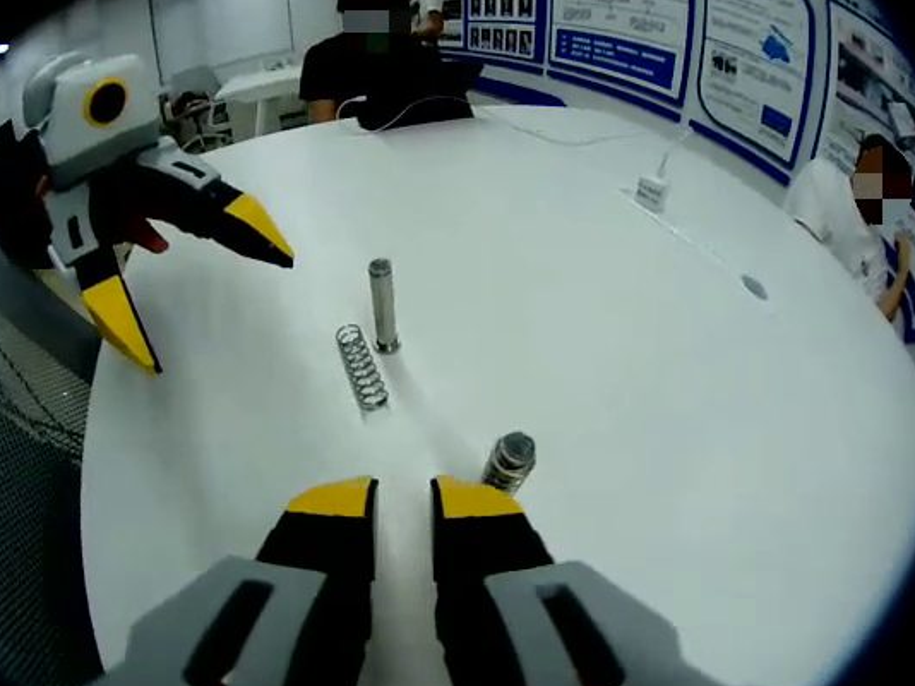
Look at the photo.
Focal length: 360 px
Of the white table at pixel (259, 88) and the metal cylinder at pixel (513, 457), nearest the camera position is the metal cylinder.
